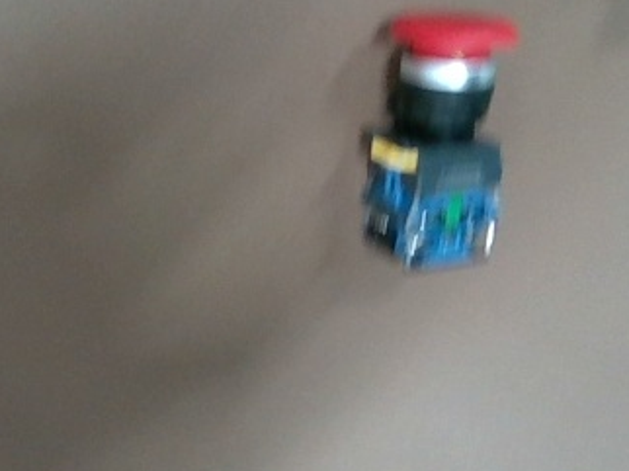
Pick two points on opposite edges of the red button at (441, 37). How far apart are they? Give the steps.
Real span: about 4.0 cm
Edge pixels: (391, 37), (518, 37)
Span in the image = 518 - 391 = 127 px
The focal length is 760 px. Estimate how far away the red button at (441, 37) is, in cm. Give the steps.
Depth = focal length * real span / span in the image = 760 * 4.0 / 127 = 23.9 cm
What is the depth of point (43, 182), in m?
0.226
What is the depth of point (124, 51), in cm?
22.2
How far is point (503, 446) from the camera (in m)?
0.331
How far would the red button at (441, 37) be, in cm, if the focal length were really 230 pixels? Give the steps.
Depth = focal length * real span / span in the image = 230 * 4.0 / 127 = 7.2 cm
